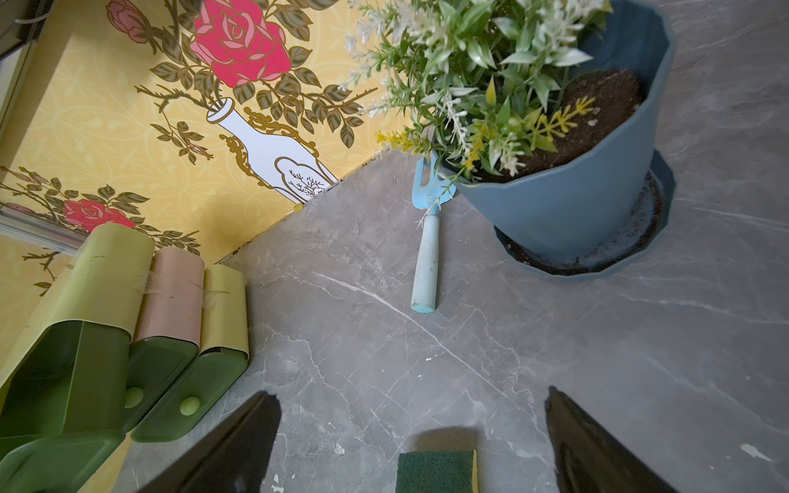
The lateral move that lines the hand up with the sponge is 0.019 meters to the right.
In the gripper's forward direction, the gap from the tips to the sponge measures 0.058 meters.
